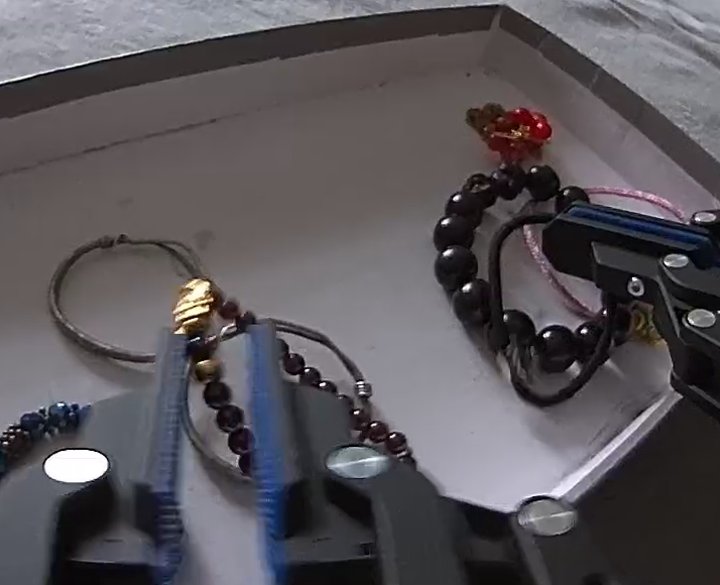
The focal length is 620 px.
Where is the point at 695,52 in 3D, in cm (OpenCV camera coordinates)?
(28.2, -17.4, 42.3)

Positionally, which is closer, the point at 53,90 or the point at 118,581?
the point at 118,581

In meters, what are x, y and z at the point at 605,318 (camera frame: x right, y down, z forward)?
(0.081, 0.011, 0.193)

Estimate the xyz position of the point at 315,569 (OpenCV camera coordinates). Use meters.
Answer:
(-0.004, 0.033, 0.069)

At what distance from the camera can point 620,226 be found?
179 millimetres

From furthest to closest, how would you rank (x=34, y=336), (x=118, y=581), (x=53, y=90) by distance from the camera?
(x=53, y=90)
(x=34, y=336)
(x=118, y=581)

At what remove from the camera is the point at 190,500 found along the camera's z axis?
139mm

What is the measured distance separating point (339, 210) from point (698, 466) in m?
0.156

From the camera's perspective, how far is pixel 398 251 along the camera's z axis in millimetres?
211

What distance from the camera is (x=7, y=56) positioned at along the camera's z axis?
0.238 meters

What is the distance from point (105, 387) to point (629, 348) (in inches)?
6.66

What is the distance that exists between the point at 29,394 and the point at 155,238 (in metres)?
0.067

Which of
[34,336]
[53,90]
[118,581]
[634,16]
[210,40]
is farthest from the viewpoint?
[634,16]

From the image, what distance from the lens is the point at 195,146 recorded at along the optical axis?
222 millimetres

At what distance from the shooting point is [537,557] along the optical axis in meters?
0.067

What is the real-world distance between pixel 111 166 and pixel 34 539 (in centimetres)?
17.3

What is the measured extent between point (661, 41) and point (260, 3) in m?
0.310

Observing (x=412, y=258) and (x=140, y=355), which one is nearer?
(x=140, y=355)

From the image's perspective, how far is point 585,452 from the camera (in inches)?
6.87

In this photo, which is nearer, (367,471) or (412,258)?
(367,471)

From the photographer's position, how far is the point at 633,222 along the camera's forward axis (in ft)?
0.581

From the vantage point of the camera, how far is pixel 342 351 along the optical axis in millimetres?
180

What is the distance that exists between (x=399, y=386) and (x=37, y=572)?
0.129m
